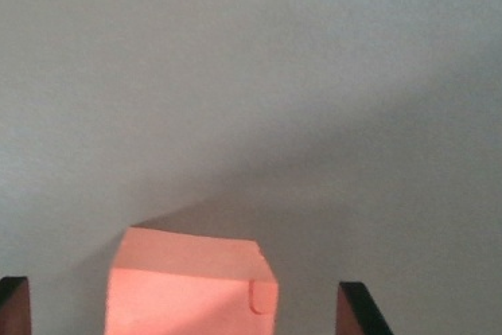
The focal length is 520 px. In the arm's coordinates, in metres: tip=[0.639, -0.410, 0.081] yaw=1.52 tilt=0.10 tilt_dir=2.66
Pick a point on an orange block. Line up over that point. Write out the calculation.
Orange block: at (190, 323)
Going straight down, the gripper lands at: (185, 282)
Offset right in the picture ≈ 0.001 m
Offset up in the picture ≈ -0.015 m
Picture right, in the arm's axes = (cos(yaw), sin(yaw)) = (cos(1.52), sin(1.52)) = (0.051, 0.999)
Picture up, in the arm's axes = (-sin(yaw), cos(yaw)) = (-0.999, 0.051)
Move = offset right × picture right + offset up × picture up = 0.001 × (0.051, 0.999) + (-0.015) × (-0.999, 0.051) = (0.015, 0.000) m
New position = tip + move = (0.639, -0.410) + (0.015, 0.000) = (0.654, -0.410) m
Distance to move = √(0.015² + 0.000²) = 0.015 m
Lined up before the move (within 0.02 m)? 0.015 < 0.02, so yes
